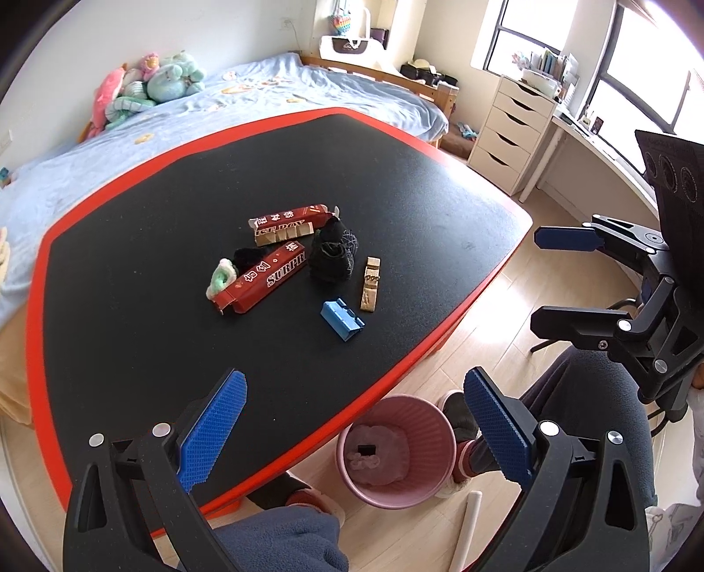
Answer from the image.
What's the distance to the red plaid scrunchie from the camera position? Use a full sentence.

I'd need a view that shows the red plaid scrunchie, and this one doesn't.

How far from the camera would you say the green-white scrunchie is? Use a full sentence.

In this image, the depth of the green-white scrunchie is roughly 8.2 inches.

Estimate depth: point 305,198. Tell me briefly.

The photo places point 305,198 at a depth of 12.0 inches.

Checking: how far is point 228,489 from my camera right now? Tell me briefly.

The camera is separated from point 228,489 by 5.3 inches.

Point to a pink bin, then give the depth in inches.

396,449, 21.9 inches

